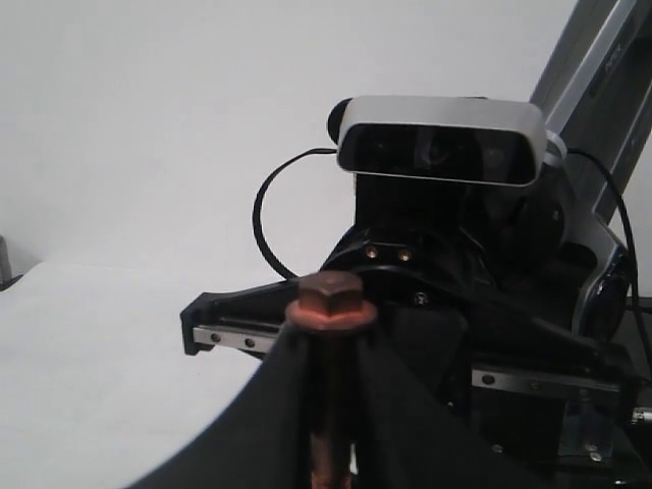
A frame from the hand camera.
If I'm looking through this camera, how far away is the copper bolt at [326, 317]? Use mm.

The camera is 100 millimetres from the copper bolt at [326, 317].

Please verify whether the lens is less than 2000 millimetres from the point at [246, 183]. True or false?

True

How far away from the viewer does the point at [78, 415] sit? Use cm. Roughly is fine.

Depth: 45 centimetres.

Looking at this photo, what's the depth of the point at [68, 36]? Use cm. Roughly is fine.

I'd estimate 70 centimetres.

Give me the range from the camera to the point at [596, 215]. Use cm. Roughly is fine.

Close to 35 centimetres.

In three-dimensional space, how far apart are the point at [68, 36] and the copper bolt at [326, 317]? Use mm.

Just about 755 millimetres.

